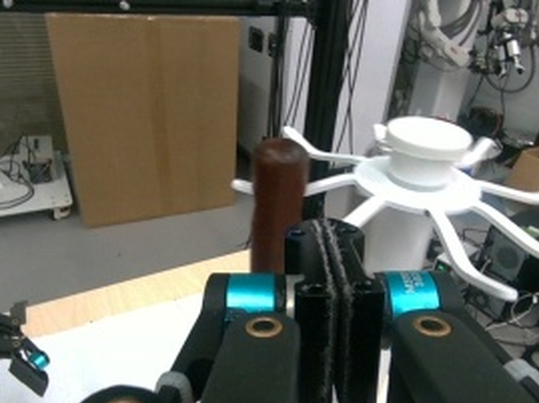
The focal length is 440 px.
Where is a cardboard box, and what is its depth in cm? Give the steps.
Pixel: (145, 111)
Opposite edges: (65, 120), (237, 120)
Apparent size = 237 - 65 = 172 px
Physical size ≈ 72.8 cm
Depth = focal length · physical size / apparent size = 440 · 72.8 / 172 = 186.2 cm
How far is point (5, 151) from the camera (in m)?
2.280
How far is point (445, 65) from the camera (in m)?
2.704
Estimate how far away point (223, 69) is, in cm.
187.6
